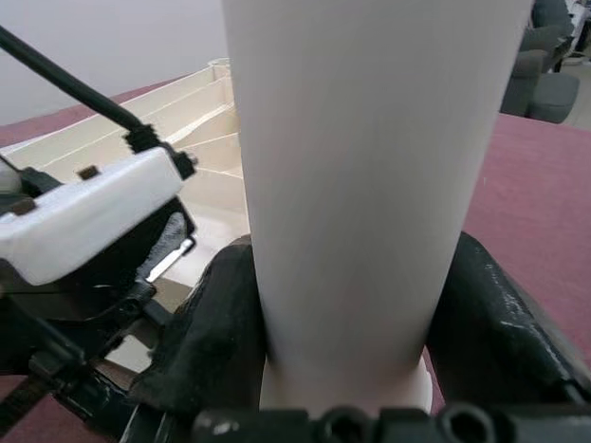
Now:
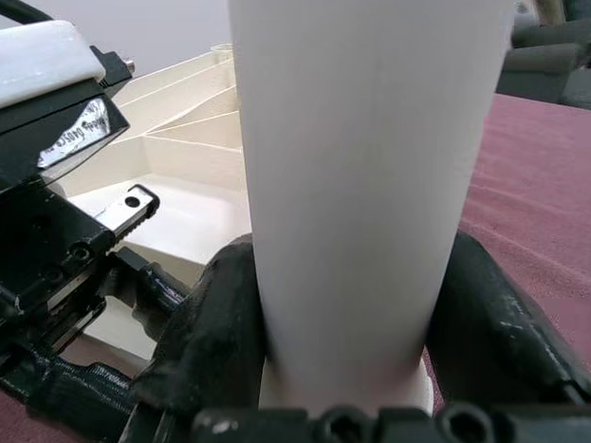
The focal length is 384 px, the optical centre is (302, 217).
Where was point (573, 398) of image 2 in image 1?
on the gripper
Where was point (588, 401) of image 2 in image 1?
on the gripper
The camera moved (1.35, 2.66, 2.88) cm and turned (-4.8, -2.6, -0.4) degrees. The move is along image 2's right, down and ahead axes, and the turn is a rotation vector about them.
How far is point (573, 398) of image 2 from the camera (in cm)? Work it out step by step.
Match in image 1: it moves with the camera, so can't triangulate
Depth ~ 5.5 cm
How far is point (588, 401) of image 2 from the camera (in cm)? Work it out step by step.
Match in image 1: it moves with the camera, so can't triangulate
Depth ~ 5.5 cm
